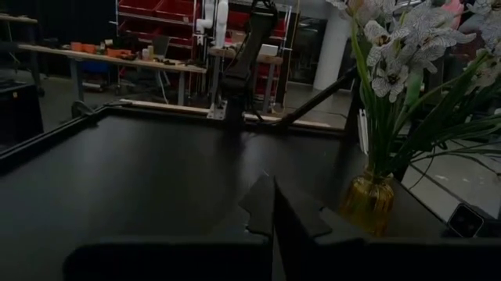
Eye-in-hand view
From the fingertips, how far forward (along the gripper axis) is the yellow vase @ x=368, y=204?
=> Roughly 6.7in ahead of the tips.
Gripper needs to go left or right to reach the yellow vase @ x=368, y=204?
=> I'd say right.
